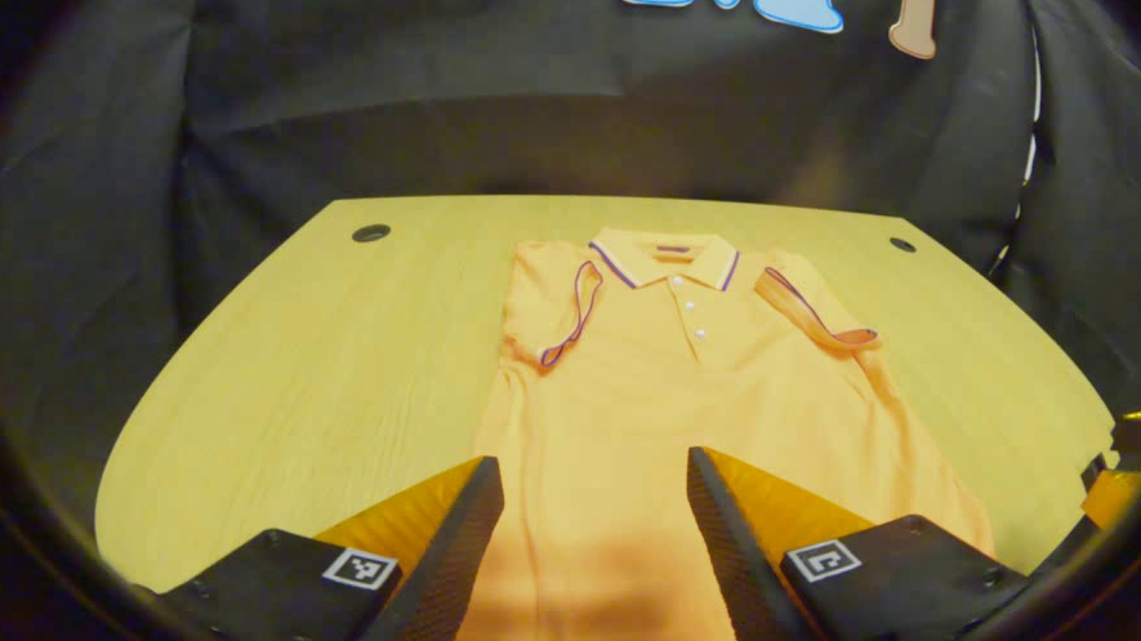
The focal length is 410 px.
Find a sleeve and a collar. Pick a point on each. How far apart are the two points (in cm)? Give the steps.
Sleeve: at (553, 294), depth ≈ 41.8 cm
Collar: at (708, 259), depth ≈ 48.5 cm
Offset in the image plane ≈ 18.6 cm
Depth offset = 48.5 - 41.8 = 6.7 cm
Straight-line distance = sqrt(offset in the image plane^2 + depth offset^2) = sqrt(18.6^2 + 6.7^2) = 19.8 cm
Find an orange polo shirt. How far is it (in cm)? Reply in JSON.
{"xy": [685, 343], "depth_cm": 35.1}
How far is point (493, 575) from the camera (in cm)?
15.8
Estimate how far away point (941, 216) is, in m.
0.71
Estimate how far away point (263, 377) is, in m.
0.26
